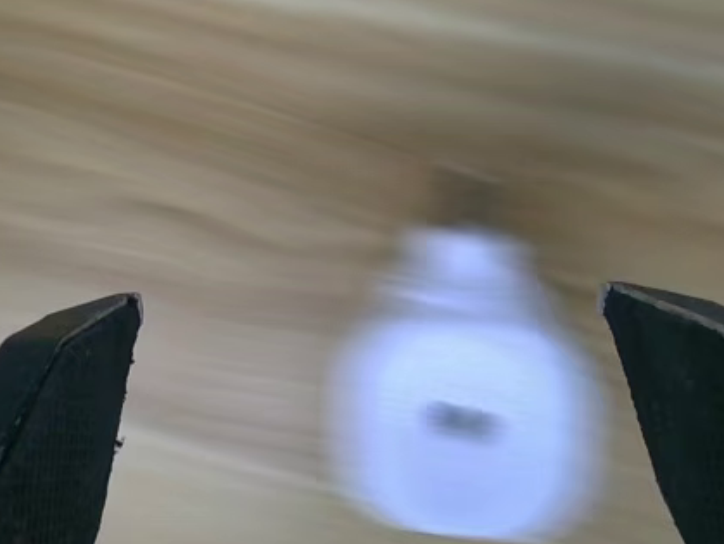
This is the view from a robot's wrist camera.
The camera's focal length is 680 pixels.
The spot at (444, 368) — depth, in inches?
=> Roughly 5.8 inches.
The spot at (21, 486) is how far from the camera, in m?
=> 0.062 metres, roughly.
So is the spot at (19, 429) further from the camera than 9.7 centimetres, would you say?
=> No.
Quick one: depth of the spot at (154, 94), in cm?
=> It's about 18.7 centimetres away.
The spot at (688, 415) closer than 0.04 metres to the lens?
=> No.
